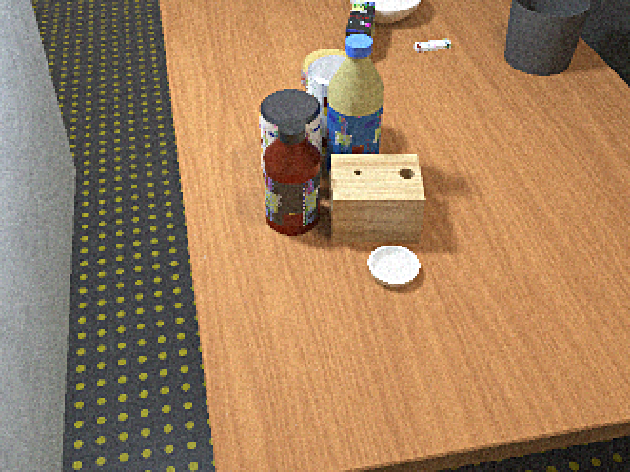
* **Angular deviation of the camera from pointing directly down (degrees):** 44°
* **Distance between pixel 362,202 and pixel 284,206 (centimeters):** 8.9 cm
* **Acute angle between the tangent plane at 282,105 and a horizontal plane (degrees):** 0°
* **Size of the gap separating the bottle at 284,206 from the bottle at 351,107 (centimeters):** 4.0 cm
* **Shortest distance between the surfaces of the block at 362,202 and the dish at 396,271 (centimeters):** 1.7 cm
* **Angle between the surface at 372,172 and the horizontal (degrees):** 0°
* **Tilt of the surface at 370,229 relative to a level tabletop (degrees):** 90°
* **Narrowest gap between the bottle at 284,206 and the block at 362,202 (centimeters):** 1.4 cm
